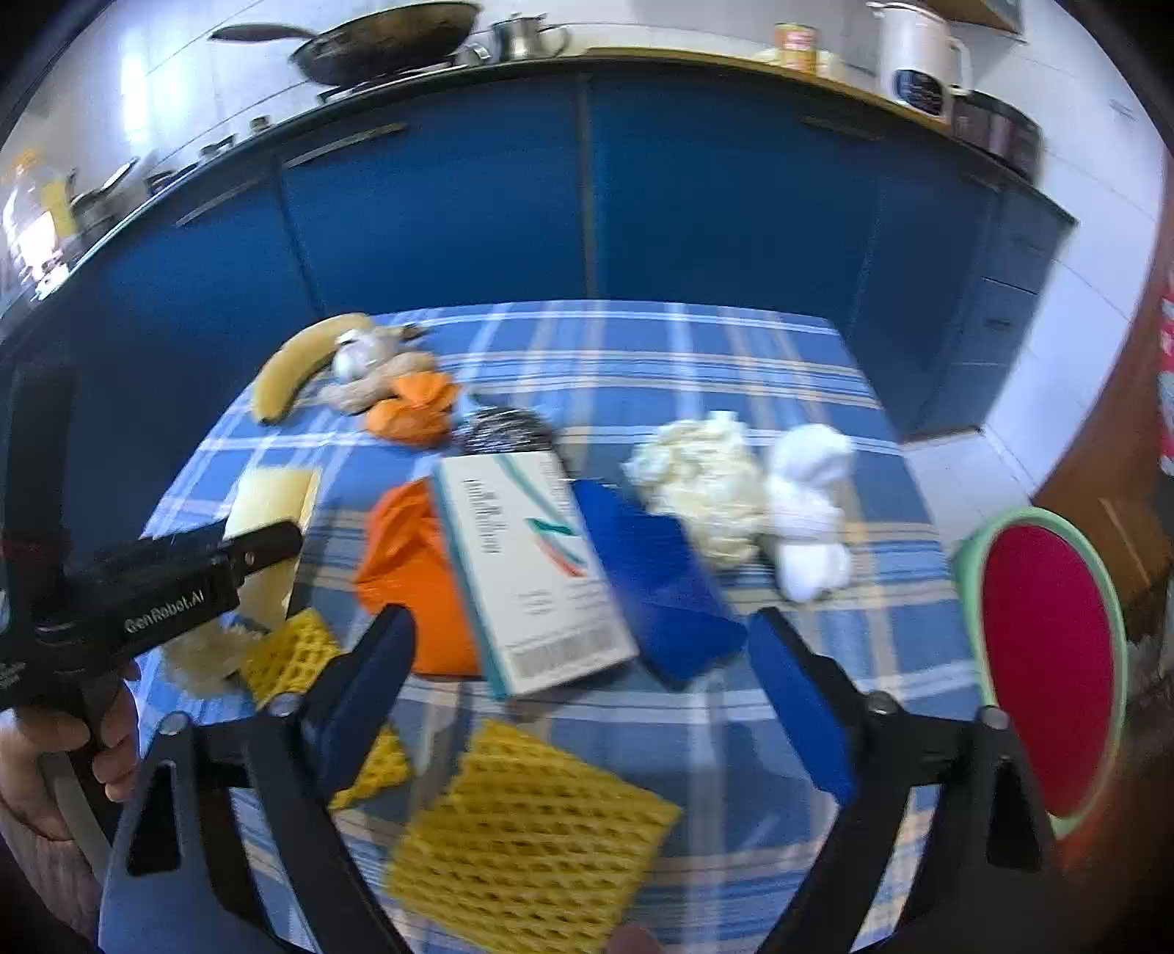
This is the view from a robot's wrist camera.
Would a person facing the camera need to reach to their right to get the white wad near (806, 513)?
No.
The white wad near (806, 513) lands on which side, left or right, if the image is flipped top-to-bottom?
Right.
